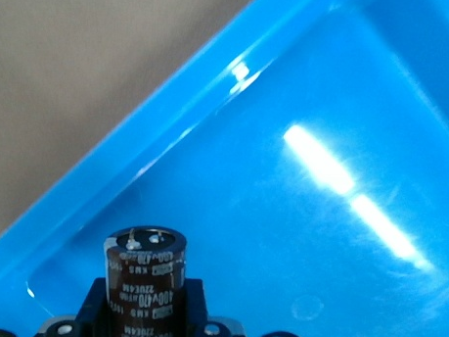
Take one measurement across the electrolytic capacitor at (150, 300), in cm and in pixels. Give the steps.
True size ≈ 2.7 cm
Edge pixels: (108, 300), (184, 300)
Apparent size = 184 - 108 = 76 px
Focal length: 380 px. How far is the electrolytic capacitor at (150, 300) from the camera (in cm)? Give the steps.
Distance from the camera = focal length · true size / apparent size = 380 · 2.7 / 76 = 13.5 cm
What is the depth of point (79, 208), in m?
0.160
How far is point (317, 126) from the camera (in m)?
0.176
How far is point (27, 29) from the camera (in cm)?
17.6
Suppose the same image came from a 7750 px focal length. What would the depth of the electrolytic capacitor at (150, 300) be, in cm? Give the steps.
Distance from the camera = focal length · true size / apparent size = 7750 · 2.7 / 76 = 275.3 cm
